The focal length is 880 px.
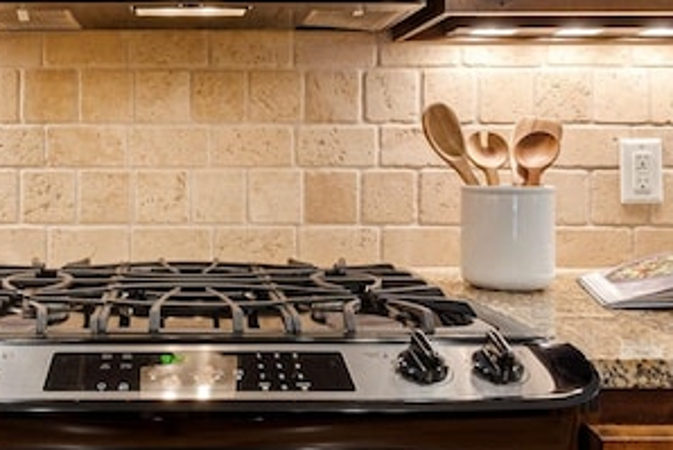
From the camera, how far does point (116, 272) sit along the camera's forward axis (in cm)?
144

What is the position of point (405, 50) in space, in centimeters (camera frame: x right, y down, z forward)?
(13, -33, 170)

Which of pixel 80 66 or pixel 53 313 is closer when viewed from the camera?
pixel 53 313

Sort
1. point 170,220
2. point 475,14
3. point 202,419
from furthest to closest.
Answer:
point 170,220
point 475,14
point 202,419

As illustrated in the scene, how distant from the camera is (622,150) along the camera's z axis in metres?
1.77

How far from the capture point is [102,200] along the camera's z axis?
1628 millimetres

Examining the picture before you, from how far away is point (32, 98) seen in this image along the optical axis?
5.21ft

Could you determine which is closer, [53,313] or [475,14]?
[53,313]

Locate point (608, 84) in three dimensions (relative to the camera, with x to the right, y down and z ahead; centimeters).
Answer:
(50, -27, 176)

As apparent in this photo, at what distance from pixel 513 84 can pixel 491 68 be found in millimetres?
52

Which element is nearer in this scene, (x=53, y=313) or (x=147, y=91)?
(x=53, y=313)

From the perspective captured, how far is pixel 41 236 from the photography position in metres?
1.61

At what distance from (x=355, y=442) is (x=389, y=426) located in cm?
4

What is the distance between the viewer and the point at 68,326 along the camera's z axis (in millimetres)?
1107

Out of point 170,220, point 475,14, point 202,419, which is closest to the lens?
point 202,419

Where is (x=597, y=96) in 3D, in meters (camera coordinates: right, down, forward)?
(0.48, -0.25, 1.76)

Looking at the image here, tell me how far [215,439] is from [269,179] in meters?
0.79

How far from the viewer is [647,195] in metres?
1.78

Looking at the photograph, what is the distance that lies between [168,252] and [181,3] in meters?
0.51

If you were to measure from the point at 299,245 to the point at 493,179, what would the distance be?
37cm

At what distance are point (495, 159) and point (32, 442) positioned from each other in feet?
3.10

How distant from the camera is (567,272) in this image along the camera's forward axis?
1.76 meters

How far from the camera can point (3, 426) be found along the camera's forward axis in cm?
91
